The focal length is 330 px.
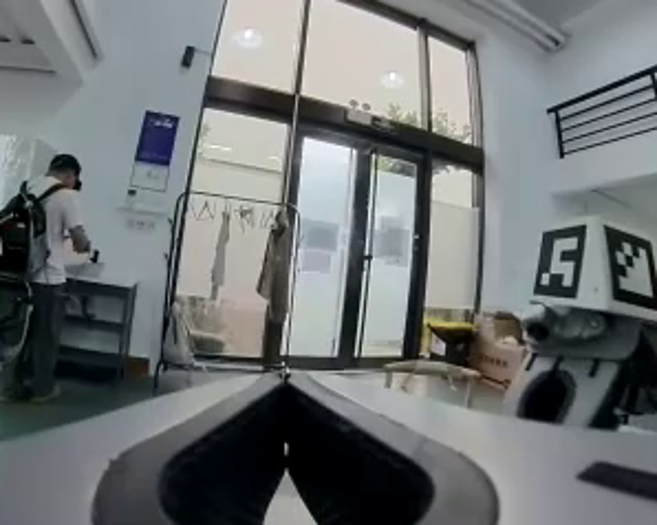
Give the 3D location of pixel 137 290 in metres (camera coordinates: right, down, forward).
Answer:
(-1.444, 0.244, 2.309)

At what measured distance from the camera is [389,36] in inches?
139.59

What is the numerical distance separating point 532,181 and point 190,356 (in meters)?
4.41

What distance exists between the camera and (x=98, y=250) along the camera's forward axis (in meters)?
2.17

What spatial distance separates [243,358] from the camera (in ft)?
9.68

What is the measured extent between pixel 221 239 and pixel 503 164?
135.22 inches

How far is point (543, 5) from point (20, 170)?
22.735 ft

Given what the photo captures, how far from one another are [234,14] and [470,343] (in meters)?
4.31

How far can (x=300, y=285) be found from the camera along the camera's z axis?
3.15 m

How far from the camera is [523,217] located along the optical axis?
3.94 m

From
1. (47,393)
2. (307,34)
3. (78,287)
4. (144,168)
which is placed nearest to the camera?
(47,393)

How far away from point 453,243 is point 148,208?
3238 millimetres

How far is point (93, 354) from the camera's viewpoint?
6.837 feet

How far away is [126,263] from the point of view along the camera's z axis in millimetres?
2269

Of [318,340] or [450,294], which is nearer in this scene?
[318,340]

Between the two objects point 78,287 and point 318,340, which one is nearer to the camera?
point 78,287

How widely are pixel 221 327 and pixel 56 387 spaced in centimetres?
141.4

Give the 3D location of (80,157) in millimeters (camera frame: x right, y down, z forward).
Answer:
(-1918, -777, 2071)

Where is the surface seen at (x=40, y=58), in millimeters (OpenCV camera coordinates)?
(-2324, -1619, 1789)

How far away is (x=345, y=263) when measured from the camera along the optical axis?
10.883ft

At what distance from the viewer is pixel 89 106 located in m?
2.07

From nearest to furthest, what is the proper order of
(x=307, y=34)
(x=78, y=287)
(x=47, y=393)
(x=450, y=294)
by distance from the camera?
(x=47, y=393) → (x=78, y=287) → (x=307, y=34) → (x=450, y=294)

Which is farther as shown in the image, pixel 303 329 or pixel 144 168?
pixel 303 329
